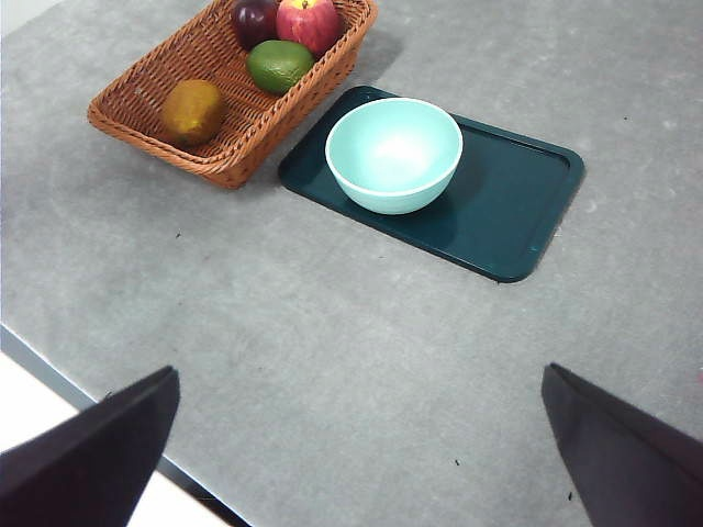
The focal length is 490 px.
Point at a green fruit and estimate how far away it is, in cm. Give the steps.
Location: (279, 65)
Edges: (256, 84), (297, 43)
Apparent size = √((297 − 256)² + (84 − 43)²) = 58 px
Physical size ≈ 6.2 cm
Distance = focal length × physical size ÷ apparent size = 490 × 6.2 ÷ 58 = 52.4 cm
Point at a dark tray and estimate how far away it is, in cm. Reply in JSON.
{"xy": [517, 197], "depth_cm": 45.7}
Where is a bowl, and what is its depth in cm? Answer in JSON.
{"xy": [394, 153], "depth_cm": 48.1}
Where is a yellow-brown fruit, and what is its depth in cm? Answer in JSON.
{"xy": [196, 111], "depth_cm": 49.1}
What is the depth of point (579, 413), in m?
0.10
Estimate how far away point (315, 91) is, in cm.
53.0
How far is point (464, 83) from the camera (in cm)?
55.5
